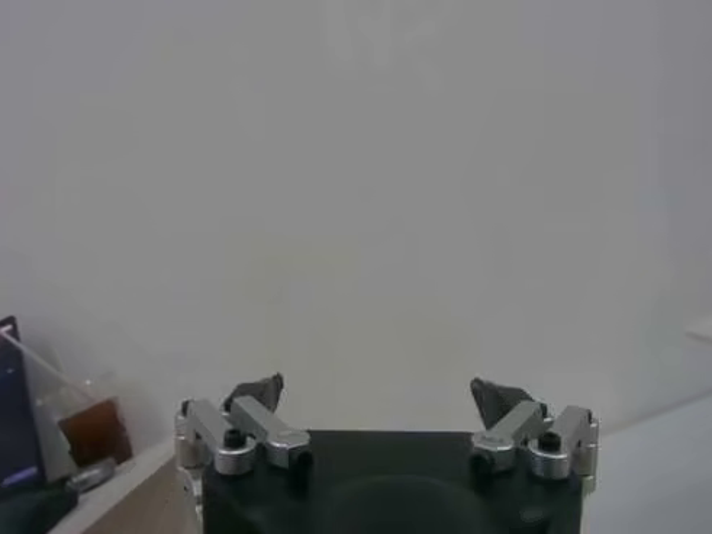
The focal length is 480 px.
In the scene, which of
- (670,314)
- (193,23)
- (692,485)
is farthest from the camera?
(193,23)

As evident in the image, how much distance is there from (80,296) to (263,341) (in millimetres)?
281

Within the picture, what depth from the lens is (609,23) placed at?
22.76 inches

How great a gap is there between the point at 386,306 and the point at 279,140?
265 mm

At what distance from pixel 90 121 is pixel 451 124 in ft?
1.652

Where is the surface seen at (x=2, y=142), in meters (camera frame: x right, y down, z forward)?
(-0.517, -0.181, 0.695)

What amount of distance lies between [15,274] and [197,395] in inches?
13.00

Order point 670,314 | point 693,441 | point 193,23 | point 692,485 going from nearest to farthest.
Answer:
point 692,485 → point 693,441 → point 670,314 → point 193,23

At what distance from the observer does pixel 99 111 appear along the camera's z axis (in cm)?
67.3

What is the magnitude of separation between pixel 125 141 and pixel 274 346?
35.5 centimetres

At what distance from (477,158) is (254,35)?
0.339 m

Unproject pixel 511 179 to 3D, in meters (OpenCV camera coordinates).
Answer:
(0.197, -0.111, 0.603)

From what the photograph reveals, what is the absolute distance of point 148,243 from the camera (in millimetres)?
673

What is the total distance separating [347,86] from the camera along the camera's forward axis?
0.625 m

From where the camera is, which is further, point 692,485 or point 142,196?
point 142,196

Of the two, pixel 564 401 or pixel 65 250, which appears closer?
pixel 564 401

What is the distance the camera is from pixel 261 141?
64.4 centimetres

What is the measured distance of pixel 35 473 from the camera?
0.653 metres

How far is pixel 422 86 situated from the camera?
0.612 m

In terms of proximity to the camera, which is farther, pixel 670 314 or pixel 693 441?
pixel 670 314

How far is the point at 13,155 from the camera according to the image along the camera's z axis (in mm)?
694

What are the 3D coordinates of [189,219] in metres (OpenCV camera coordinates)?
(-0.231, -0.065, 0.664)

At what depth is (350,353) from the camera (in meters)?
0.643
